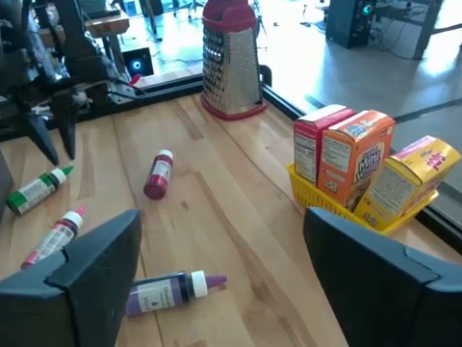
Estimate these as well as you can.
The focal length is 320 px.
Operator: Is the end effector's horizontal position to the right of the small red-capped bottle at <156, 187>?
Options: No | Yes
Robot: Yes
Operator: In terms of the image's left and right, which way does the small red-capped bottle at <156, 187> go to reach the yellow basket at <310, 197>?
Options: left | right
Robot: right
